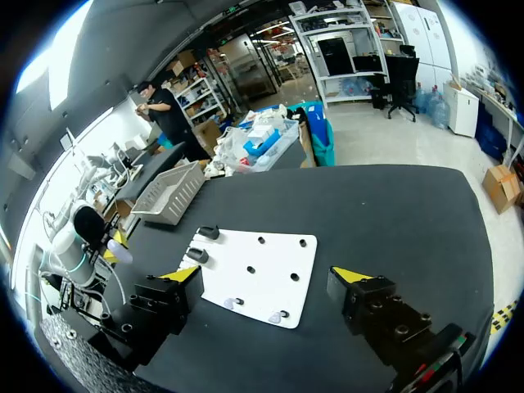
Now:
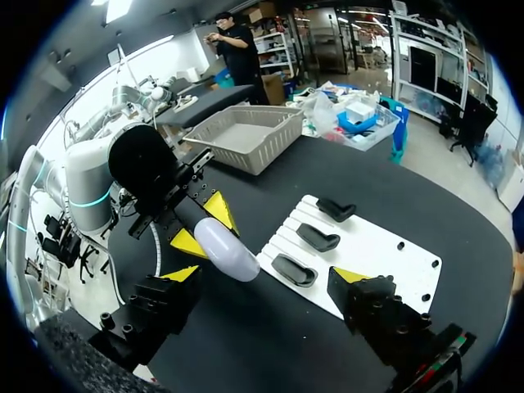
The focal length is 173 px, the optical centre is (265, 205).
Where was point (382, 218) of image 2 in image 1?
[251, 223]
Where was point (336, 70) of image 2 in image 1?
[266, 92]
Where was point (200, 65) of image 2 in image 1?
[143, 130]
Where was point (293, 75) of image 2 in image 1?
[226, 114]
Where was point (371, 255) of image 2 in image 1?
[237, 254]
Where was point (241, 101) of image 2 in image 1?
[180, 159]
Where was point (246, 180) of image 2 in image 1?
[170, 230]
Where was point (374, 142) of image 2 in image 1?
[278, 155]
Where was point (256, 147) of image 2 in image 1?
[165, 206]
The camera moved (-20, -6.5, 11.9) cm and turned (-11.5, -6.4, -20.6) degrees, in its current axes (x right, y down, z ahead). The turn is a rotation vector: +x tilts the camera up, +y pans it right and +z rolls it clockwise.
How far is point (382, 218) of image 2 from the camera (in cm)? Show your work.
Same point in image 1: (251, 223)
Lens distortion: too large to triangulate
Depth by eye ≈ 26.0 cm
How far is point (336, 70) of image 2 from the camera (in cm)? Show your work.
Same point in image 1: (266, 92)
Lens distortion: too large to triangulate
Depth by eye ≈ 350.3 cm
